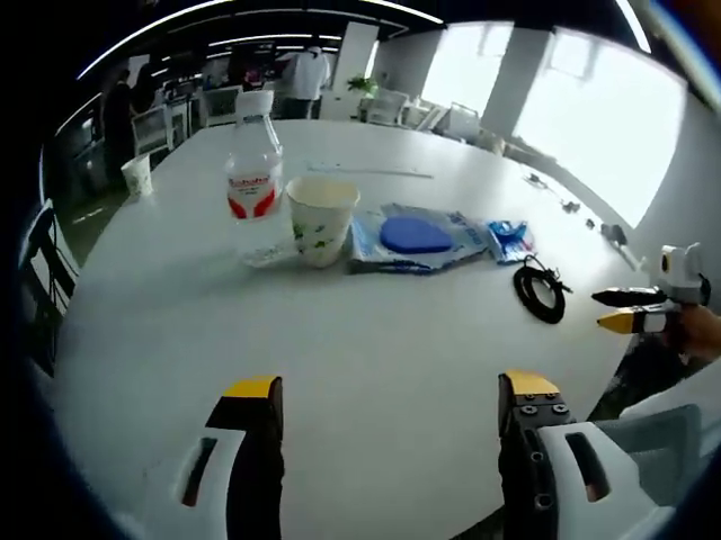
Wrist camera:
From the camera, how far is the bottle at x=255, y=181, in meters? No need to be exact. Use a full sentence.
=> The z-distance from the camera to the bottle at x=255, y=181 is 0.17 m.
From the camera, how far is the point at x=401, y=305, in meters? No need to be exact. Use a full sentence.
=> The z-distance from the camera to the point at x=401, y=305 is 0.25 m.
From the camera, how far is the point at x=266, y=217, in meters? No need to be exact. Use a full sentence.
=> The z-distance from the camera to the point at x=266, y=217 is 0.20 m.
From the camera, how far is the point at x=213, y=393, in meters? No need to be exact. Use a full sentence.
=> The z-distance from the camera to the point at x=213, y=393 is 0.14 m.
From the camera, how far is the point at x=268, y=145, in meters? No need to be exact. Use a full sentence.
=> The z-distance from the camera to the point at x=268, y=145 is 0.16 m.
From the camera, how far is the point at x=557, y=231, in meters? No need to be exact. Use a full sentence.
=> The z-distance from the camera to the point at x=557, y=231 is 0.56 m.
